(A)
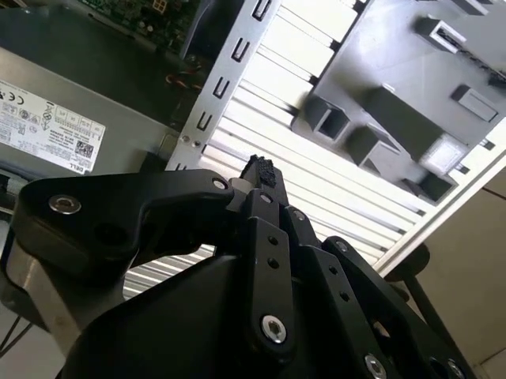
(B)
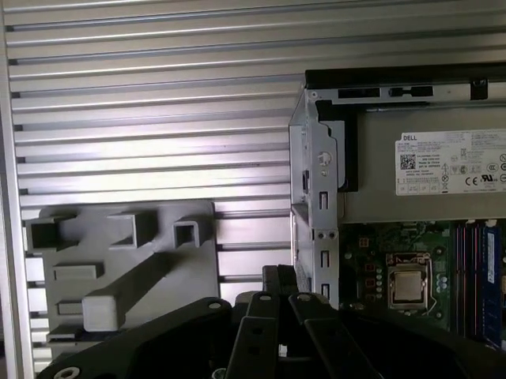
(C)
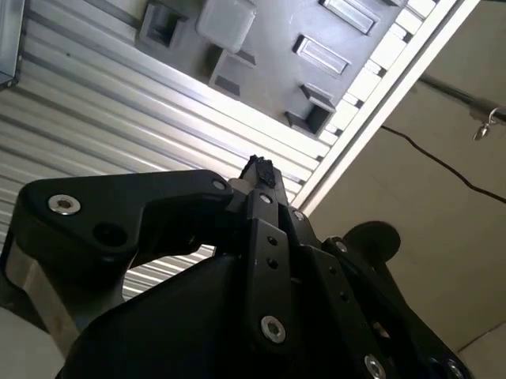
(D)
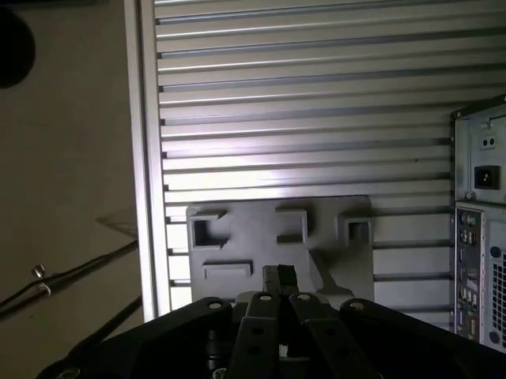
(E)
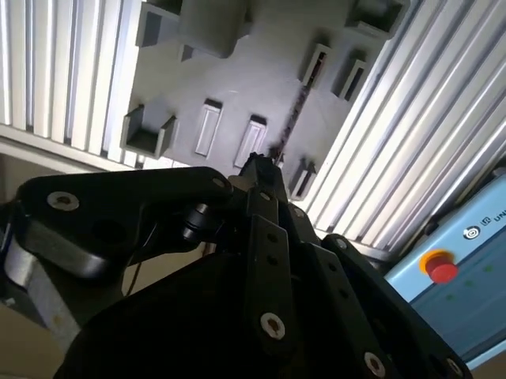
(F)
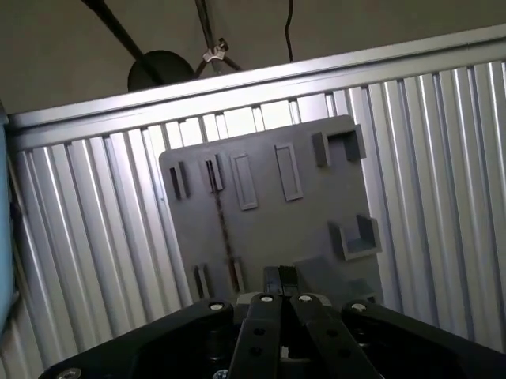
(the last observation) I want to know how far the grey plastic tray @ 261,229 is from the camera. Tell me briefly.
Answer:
33.2 cm, roughly.
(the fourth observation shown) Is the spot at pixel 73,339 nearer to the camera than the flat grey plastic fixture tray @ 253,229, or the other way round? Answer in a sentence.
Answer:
I'd say the flat grey plastic fixture tray @ 253,229.
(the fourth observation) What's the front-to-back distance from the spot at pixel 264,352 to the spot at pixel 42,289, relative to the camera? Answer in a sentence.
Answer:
That's about 39.6 cm.
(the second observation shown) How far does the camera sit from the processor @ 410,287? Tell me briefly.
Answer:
35.4 cm, roughly.
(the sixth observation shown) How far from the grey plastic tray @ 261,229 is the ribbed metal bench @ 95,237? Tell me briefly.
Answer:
About 17.7 cm.
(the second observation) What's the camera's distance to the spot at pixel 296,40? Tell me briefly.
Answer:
Around 35.8 cm.
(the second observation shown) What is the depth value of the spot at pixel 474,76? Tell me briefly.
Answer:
Around 19.6 cm.
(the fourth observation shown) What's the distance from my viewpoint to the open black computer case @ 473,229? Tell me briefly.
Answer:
Somewhere near 31.7 cm.
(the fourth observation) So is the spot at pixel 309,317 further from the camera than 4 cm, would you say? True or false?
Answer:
true
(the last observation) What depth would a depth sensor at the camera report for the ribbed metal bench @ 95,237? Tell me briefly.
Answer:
Approximately 33.1 cm.
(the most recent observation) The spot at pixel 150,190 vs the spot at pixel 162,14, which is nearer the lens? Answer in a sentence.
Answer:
I'd say the spot at pixel 150,190.
